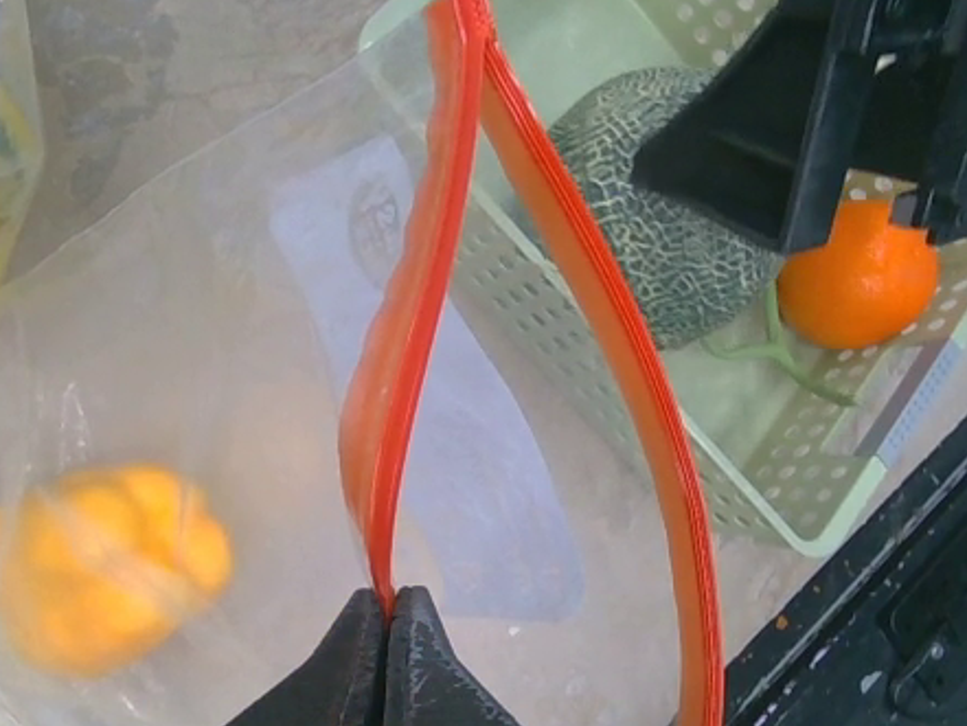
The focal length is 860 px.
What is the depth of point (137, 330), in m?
0.357
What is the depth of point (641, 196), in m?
0.328
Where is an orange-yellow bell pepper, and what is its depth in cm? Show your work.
Pixel: (108, 558)
Edge pixels: (60, 479), (146, 652)
Apparent size = √((146 − 60)² + (652 − 479)²) = 193 px
Physical size ≈ 6.6 cm
Depth = focal length × physical size ÷ apparent size = 860 × 6.6 ÷ 193 = 29.4 cm
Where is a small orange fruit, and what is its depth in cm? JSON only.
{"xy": [854, 290], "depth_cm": 42.2}
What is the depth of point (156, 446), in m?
0.358
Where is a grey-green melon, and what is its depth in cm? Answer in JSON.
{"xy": [694, 273], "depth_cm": 33.0}
